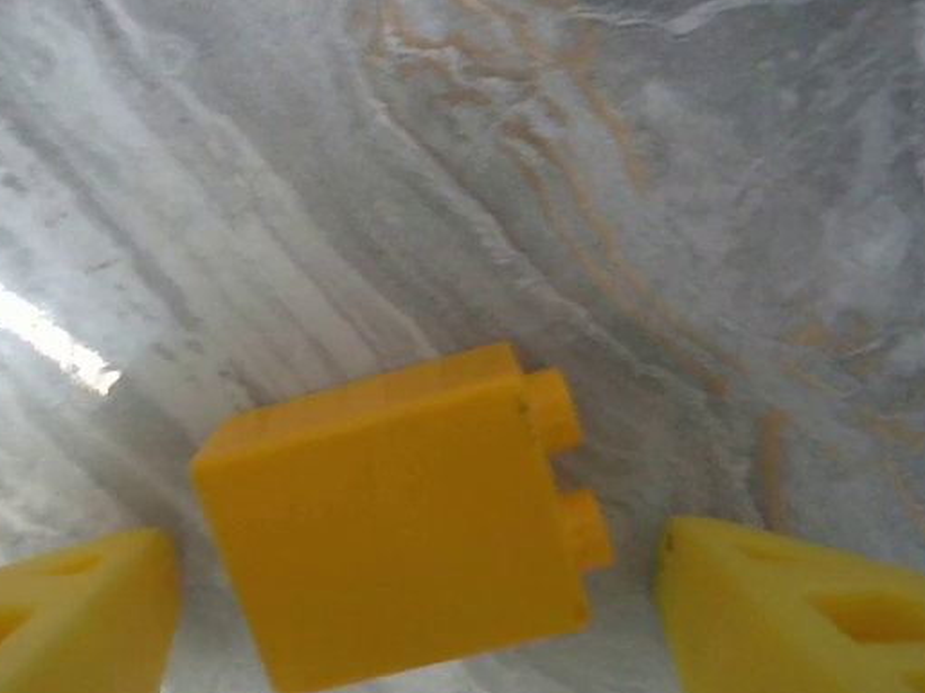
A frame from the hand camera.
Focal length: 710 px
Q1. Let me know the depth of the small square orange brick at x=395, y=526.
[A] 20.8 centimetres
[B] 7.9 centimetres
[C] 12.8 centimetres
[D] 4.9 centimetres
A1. [B] 7.9 centimetres

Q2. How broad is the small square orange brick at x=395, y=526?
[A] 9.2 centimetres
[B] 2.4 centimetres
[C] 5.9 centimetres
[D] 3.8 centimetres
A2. [D] 3.8 centimetres

